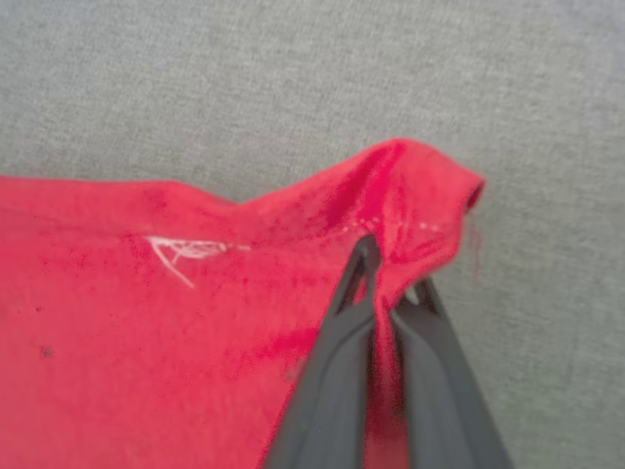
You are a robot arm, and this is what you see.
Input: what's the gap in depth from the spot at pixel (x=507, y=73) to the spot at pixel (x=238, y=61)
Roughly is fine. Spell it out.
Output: Thirty-two millimetres
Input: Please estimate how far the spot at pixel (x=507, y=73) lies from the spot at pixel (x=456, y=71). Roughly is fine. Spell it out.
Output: Twenty millimetres
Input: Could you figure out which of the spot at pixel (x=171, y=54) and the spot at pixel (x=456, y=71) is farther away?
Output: The spot at pixel (x=171, y=54)
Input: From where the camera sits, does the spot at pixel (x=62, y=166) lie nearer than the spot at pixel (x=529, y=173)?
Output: No
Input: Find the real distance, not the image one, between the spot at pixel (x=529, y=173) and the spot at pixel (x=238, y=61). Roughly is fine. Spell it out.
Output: One hundred thirty-one millimetres
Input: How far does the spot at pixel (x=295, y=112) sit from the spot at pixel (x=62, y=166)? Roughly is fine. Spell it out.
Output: One hundred six millimetres
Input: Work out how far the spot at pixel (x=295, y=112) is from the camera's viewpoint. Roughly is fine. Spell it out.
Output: One hundred eighty-two millimetres
